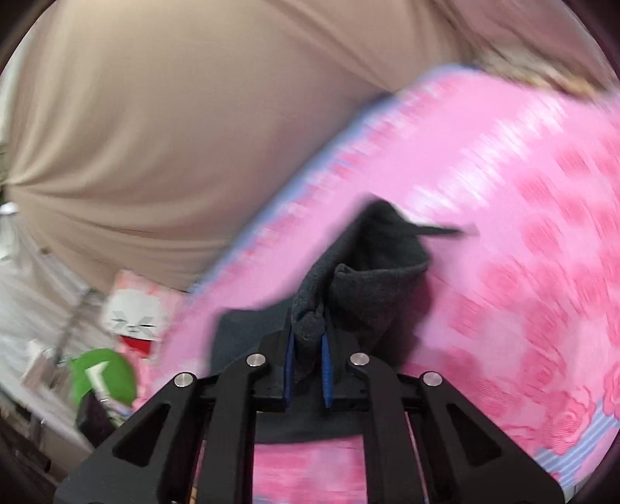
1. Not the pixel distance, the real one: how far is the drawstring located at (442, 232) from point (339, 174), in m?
About 0.295 m
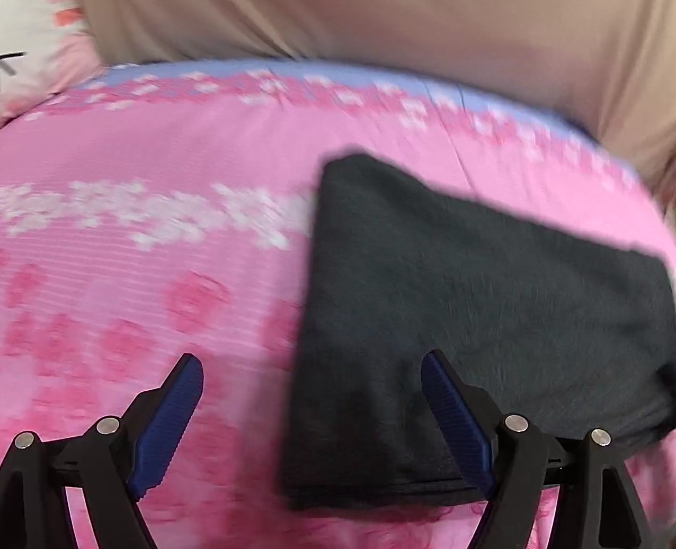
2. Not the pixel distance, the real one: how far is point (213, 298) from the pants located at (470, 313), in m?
About 0.141 m
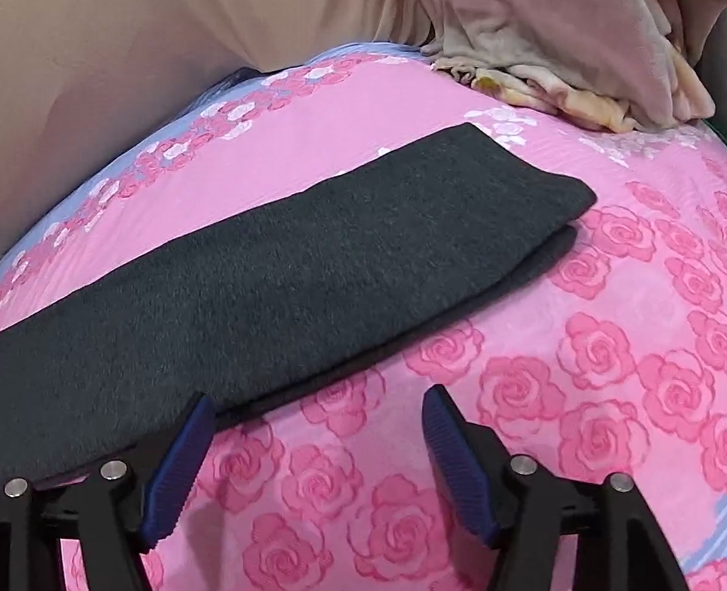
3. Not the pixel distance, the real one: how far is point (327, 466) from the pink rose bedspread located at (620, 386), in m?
About 0.103 m
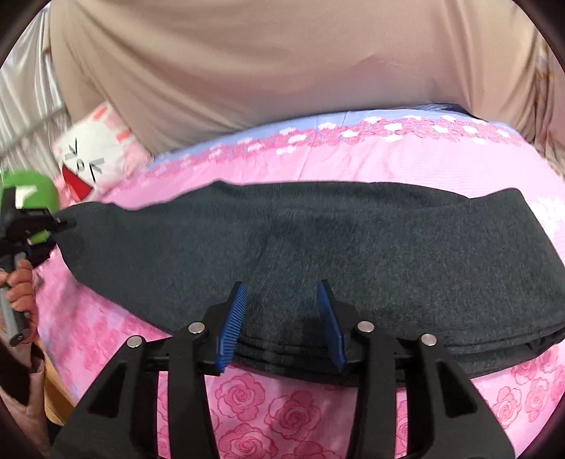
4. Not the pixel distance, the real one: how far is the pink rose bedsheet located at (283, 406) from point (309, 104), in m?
About 0.550 m
